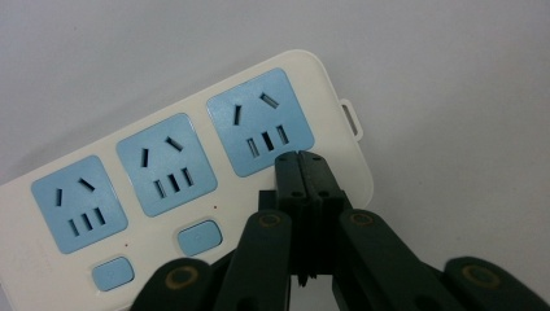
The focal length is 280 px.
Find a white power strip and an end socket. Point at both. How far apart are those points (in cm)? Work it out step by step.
White power strip: pixel (195, 169), depth ≈ 11.4 cm
End socket: pixel (260, 119), depth ≈ 11.2 cm
Gap in the image plane ≈ 3.3 cm
Depth gap = 11.4 - 11.2 = 0.2 cm
Total distance = √(gap in the image plane² + depth gap²) = √(3.3² + 0.2²) = 3.3 cm
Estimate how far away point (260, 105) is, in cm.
11.2
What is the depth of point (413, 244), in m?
0.14
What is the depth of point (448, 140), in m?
0.14
